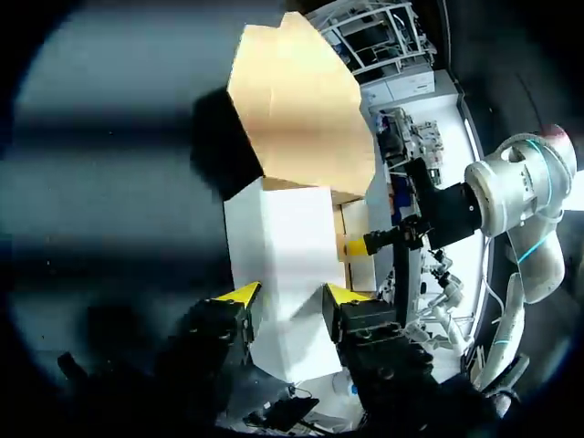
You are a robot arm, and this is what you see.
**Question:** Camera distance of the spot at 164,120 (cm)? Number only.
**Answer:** 9.7

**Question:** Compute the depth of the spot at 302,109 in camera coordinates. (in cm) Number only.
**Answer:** 12.4

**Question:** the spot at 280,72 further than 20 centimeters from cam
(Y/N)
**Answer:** N

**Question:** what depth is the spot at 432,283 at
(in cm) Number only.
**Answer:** 323.4

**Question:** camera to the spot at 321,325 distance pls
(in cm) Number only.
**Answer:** 11.2

